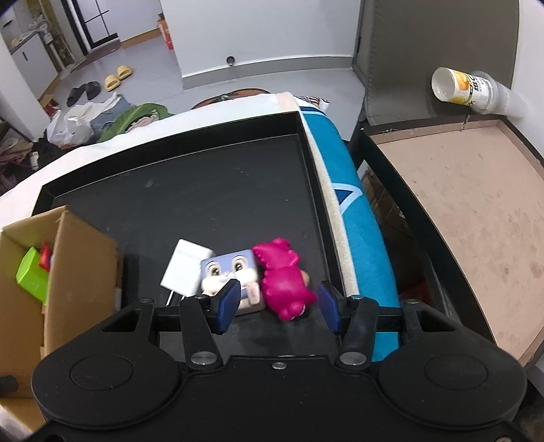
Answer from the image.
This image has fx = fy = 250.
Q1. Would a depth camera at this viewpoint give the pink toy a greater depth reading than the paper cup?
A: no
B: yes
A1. A

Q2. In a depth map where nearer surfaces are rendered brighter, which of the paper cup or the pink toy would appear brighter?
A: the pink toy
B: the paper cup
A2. A

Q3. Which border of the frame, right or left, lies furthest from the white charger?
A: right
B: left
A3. A

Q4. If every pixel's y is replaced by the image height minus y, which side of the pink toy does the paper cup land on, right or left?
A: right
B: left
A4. A

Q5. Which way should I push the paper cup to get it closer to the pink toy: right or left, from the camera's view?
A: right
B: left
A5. B

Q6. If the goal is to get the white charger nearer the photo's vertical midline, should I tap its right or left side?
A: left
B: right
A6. A

